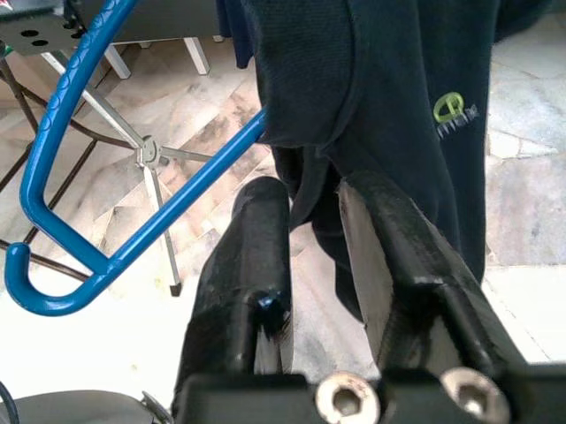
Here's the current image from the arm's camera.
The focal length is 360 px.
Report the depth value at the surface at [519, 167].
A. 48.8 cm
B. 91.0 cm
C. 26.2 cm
B.
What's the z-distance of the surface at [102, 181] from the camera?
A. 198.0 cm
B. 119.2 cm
B.
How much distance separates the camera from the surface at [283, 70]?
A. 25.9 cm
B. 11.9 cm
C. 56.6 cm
B.
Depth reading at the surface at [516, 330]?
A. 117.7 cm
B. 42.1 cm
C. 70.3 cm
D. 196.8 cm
C.
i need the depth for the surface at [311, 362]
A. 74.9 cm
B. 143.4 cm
A.
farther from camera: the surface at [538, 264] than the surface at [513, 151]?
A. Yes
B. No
B.
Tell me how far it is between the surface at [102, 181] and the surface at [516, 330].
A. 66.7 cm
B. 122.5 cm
B.
